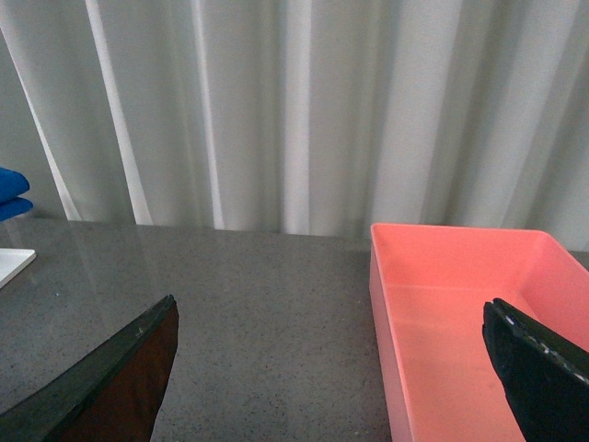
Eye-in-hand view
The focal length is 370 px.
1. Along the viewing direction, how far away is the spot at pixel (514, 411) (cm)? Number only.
8.7
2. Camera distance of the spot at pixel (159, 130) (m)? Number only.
0.630
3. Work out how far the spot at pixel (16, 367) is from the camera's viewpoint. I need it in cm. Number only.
42.2
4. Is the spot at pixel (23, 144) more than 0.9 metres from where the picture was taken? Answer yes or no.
No
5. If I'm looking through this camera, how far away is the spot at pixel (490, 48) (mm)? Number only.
529
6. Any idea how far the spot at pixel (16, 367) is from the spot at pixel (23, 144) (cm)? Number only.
43.1
